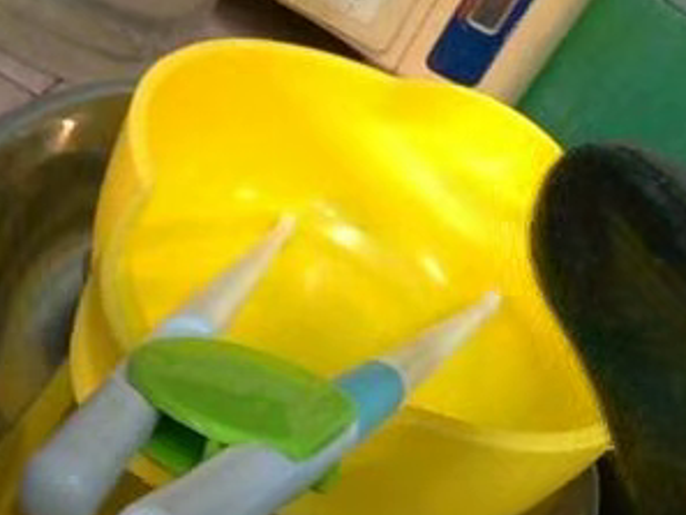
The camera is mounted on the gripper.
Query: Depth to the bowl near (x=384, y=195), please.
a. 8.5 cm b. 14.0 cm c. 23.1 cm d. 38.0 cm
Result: c. 23.1 cm
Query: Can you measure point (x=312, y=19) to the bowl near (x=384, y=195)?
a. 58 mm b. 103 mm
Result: b. 103 mm
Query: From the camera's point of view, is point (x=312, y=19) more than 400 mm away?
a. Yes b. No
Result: b. No
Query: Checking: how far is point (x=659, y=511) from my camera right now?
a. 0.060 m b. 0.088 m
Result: b. 0.088 m
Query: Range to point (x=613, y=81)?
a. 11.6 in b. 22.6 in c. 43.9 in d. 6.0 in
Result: a. 11.6 in
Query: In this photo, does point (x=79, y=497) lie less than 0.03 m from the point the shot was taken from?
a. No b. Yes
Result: a. No
